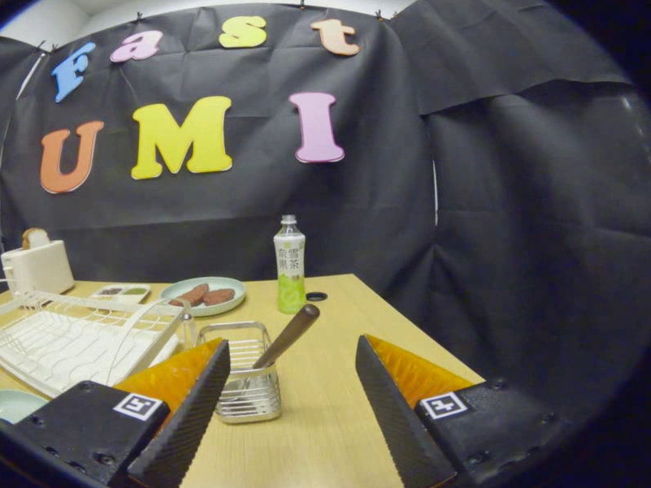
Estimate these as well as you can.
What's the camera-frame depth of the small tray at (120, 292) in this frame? 517 mm.
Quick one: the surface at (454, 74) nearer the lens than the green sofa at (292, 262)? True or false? Green sofa not found.
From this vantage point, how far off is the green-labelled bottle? 487 mm.
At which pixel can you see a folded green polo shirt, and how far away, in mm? Folded green polo shirt not visible.
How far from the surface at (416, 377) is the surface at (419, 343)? 285 mm.
